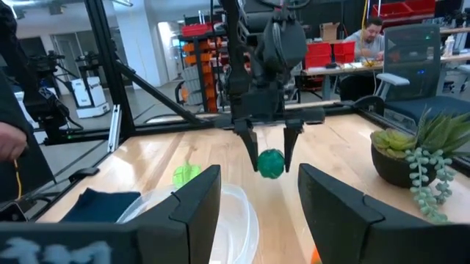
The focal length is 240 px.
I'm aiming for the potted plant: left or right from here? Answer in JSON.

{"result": "right"}

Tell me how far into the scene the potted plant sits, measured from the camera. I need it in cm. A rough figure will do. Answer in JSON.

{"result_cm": 34}

